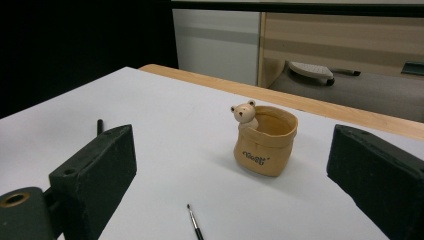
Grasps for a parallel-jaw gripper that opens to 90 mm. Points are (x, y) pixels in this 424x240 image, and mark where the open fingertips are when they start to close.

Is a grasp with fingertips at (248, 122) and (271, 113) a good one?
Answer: No

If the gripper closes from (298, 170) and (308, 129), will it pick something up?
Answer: No

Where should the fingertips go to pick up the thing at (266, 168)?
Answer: [[236, 131], [280, 106]]

